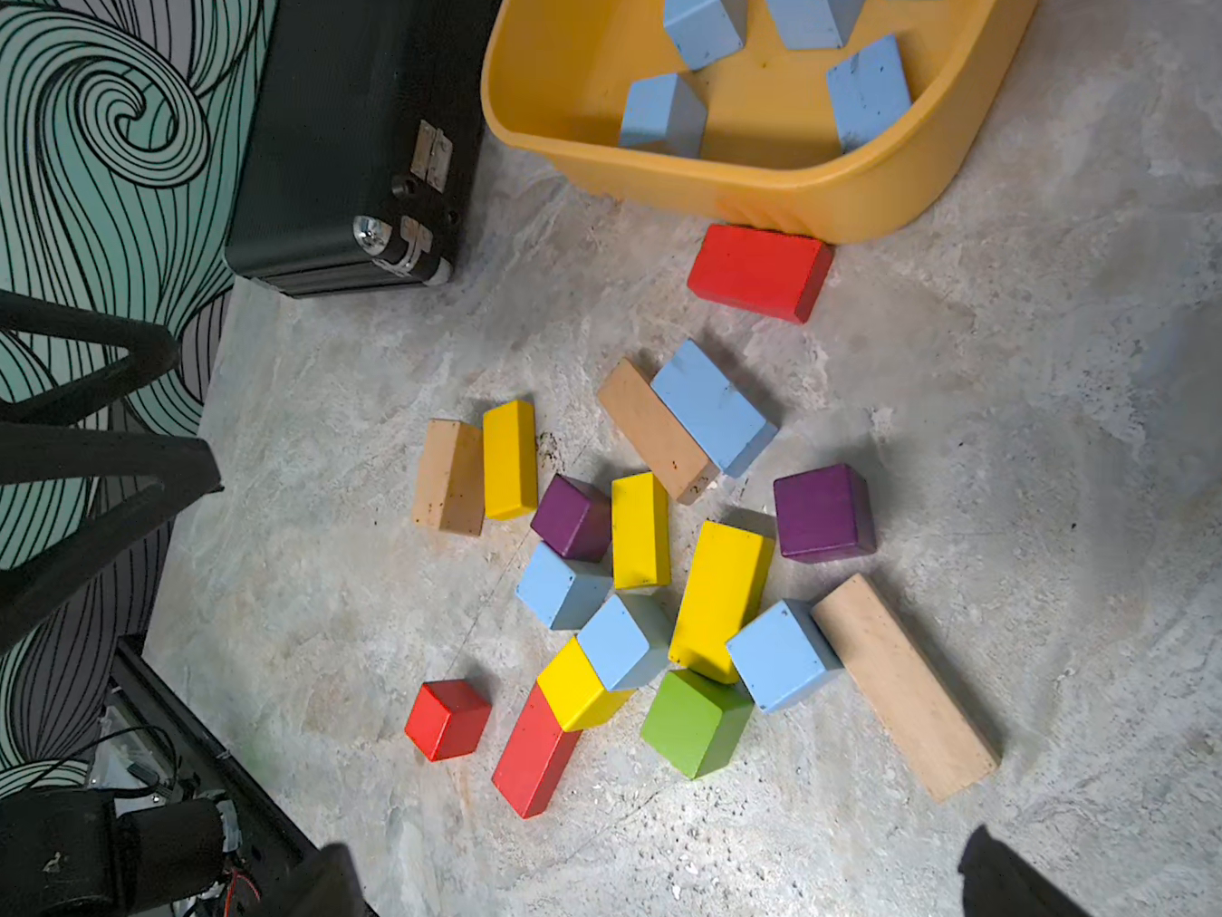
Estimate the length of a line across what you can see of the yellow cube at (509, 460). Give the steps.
Physical size ≈ 6.2 cm
Edge pixels: (507, 403), (511, 518)
Apparent size = √((511 - 507)² + (518 - 403)²) = 115 px
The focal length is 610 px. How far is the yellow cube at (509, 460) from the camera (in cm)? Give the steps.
Distance from the camera = focal length · physical size / apparent size = 610 · 6.2 / 115 = 32.9 cm
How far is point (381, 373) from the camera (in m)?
0.445
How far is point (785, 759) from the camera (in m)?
0.252
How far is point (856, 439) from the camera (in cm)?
25.4
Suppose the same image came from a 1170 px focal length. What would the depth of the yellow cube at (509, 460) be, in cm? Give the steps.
Distance from the camera = focal length · physical size / apparent size = 1170 · 6.2 / 115 = 63.1 cm
